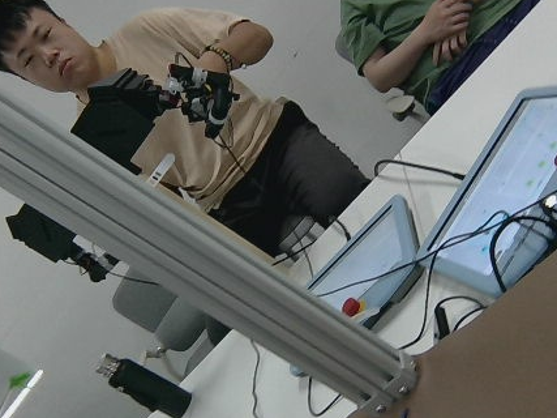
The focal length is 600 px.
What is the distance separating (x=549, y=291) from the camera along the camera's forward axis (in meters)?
0.498

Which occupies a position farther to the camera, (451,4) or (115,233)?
(451,4)

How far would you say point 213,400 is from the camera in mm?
1314

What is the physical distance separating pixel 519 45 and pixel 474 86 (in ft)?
0.348

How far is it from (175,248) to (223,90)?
0.814 meters

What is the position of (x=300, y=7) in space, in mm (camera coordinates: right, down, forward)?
(84, -755, 2277)

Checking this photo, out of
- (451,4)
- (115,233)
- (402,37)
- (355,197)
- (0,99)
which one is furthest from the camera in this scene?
(402,37)

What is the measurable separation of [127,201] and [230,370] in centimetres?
91.3

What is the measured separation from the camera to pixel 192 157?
160.5 centimetres

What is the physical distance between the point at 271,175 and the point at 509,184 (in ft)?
2.949

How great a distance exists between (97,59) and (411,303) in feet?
3.596

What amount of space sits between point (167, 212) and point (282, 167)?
107.8 centimetres

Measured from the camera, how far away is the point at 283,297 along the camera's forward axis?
52.6cm

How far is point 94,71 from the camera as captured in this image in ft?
5.132

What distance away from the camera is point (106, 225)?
500 mm

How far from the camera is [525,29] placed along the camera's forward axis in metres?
1.058

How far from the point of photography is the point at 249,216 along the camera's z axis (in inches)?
64.29

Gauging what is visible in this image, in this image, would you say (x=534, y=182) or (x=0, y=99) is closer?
(x=0, y=99)

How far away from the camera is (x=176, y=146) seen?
1.604 meters

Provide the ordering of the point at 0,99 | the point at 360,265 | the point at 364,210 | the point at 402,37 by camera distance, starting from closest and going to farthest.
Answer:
the point at 0,99
the point at 360,265
the point at 364,210
the point at 402,37

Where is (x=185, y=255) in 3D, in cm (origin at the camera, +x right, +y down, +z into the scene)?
(-7.7, 3.9, 50.9)

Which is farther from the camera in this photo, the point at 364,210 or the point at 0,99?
the point at 364,210

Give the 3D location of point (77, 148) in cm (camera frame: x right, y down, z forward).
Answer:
(-15.7, -4.7, 48.1)
